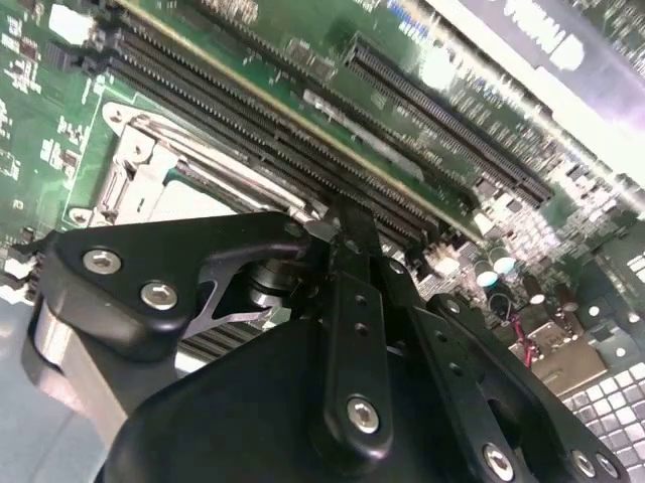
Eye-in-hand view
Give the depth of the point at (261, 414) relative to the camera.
65 millimeters
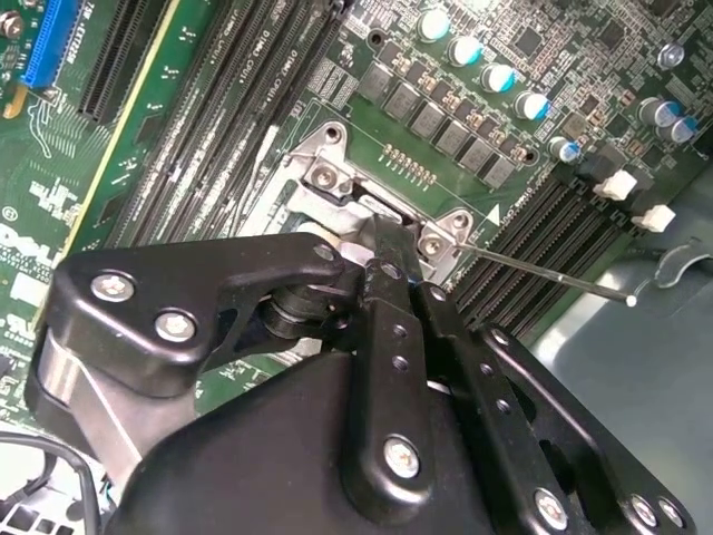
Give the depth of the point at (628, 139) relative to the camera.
156 millimeters
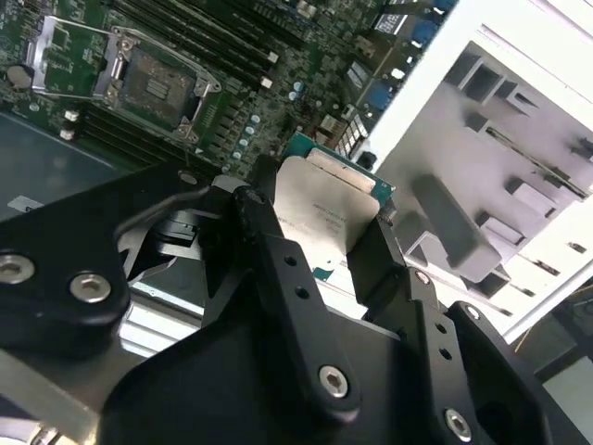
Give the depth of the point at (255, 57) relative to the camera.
322 millimeters
